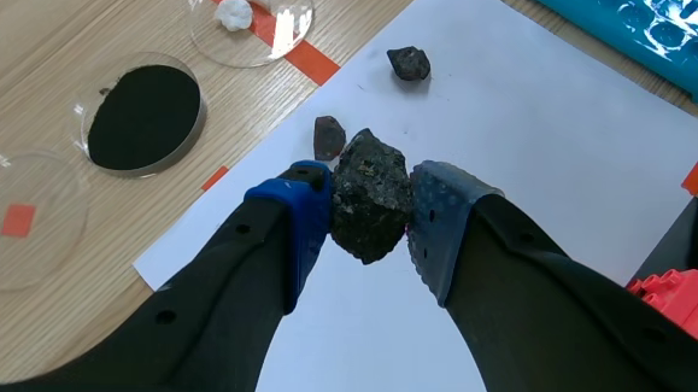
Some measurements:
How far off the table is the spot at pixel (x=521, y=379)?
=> Roughly 16.9 cm.
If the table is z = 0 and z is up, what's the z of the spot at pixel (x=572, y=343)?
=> Roughly 18.6 cm.
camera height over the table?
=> Roughly 27.1 cm.
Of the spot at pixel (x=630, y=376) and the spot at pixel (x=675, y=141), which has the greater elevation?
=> The spot at pixel (x=630, y=376).
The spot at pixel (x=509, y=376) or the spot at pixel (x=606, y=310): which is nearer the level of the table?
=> The spot at pixel (x=509, y=376).
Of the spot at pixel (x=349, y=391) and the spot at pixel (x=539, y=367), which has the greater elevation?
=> The spot at pixel (x=539, y=367).
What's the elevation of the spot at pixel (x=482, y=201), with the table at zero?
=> Roughly 16.7 cm.
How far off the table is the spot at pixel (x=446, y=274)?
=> Roughly 14.9 cm.
